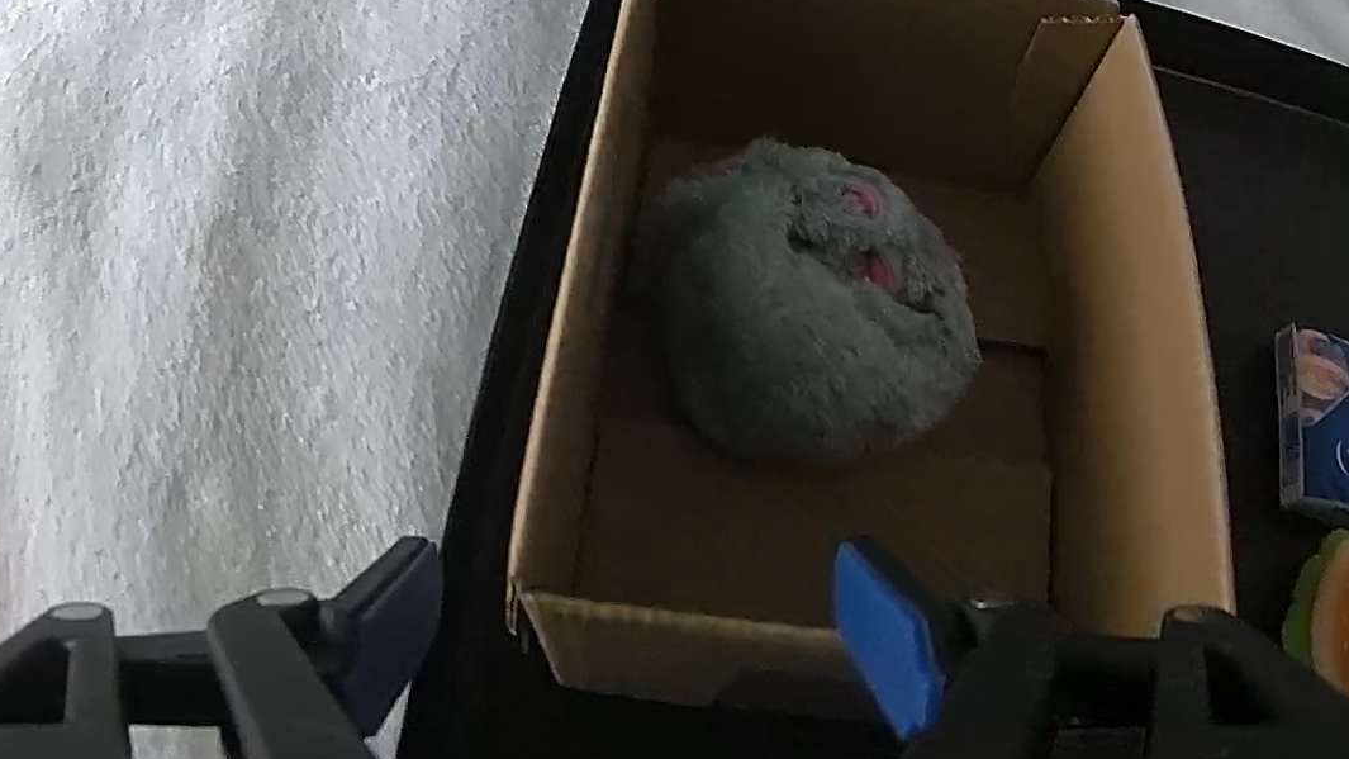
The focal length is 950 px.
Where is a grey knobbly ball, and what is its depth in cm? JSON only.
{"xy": [816, 328], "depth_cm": 21.6}
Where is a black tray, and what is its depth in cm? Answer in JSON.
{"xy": [1330, 209], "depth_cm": 32.1}
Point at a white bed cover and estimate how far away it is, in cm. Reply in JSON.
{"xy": [84, 157], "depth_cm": 32.2}
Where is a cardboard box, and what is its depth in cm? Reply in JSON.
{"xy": [668, 569], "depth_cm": 24.2}
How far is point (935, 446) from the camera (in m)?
0.262
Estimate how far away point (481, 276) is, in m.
0.295
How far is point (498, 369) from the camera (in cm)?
25.9
